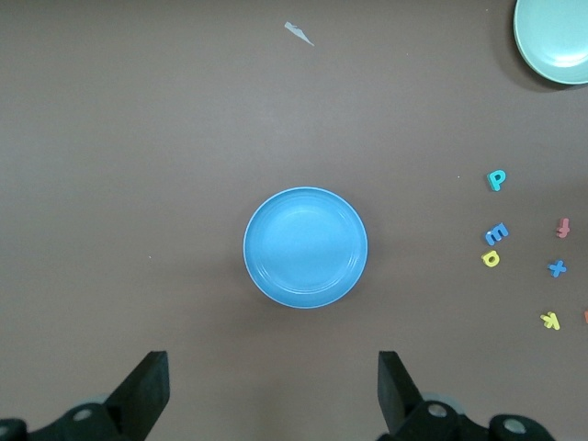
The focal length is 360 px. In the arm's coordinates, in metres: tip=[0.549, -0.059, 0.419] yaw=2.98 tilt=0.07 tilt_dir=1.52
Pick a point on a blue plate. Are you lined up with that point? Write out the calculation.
Blue plate: pixel (305, 243)
Where the gripper would land: (288, 222)
Offset right in the picture ≈ 0.027 m
Offset up in the picture ≈ -0.036 m
Picture right, in the arm's axes = (cos(yaw), sin(yaw)) = (cos(2.98), sin(2.98)) = (-0.987, 0.161)
Picture up, in the arm's axes = (-sin(yaw), cos(yaw)) = (-0.161, -0.987)
Move = offset right · picture right + offset up · picture up = 0.027 · (-0.987, 0.161) + (-0.036) · (-0.161, -0.987) = (-0.021, 0.040) m
Goal = tip + move = (0.549, -0.059) + (-0.021, 0.040) = (0.528, -0.019) m
Distance to move = √((-0.021)² + 0.040²) = 0.045 m
Lined up (within 0.02 m)? 0.045 ≥ 0.02, so no
